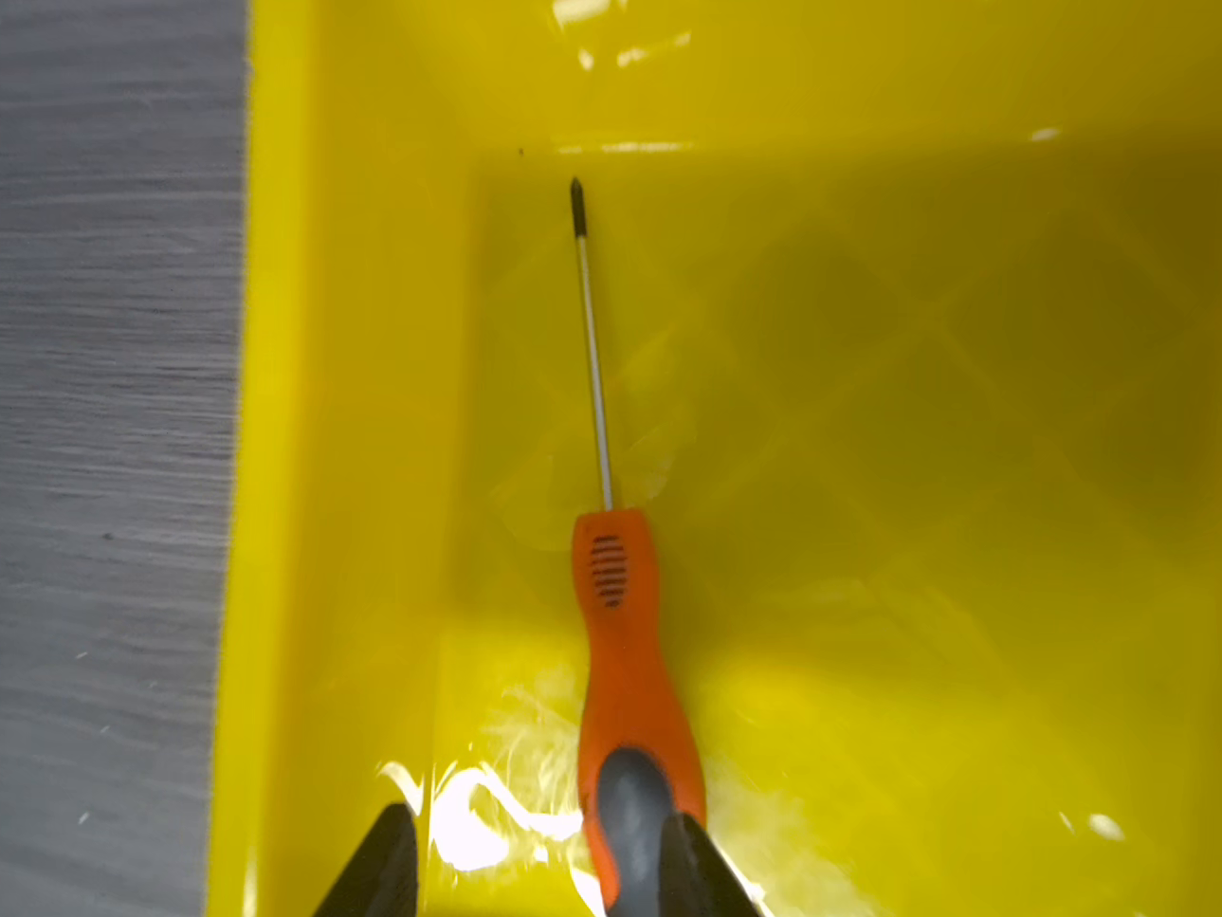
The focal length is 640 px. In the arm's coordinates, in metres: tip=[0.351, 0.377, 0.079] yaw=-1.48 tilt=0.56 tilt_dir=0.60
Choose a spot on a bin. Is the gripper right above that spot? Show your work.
Bin: at (337, 496)
Spot straight below the gripper: (607, 727)
Error right in the image ≈ -0.034 m
Error up in the image ≈ 0.046 m
Image right, in the arm's axes = (cos(yaw), sin(yaw)) = (cos(-1.48), sin(-1.48)) = (0.091, -0.996)
Image up, in the arm's axes = (-sin(yaw), cos(yaw)) = (0.996, 0.091)
Move = error right * image right + error up * image up = -0.034 * (0.091, -0.996) + 0.046 * (0.996, 0.091) = (0.043, 0.038) m
Target = tip + move = (0.351, 0.377) + (0.043, 0.038) = (0.394, 0.415) m
Length of the move = sqrt(0.043^2 + 0.038^2) = 0.057 m
Lined up (within 0.02 m)? 0.057 >= 0.02, so no
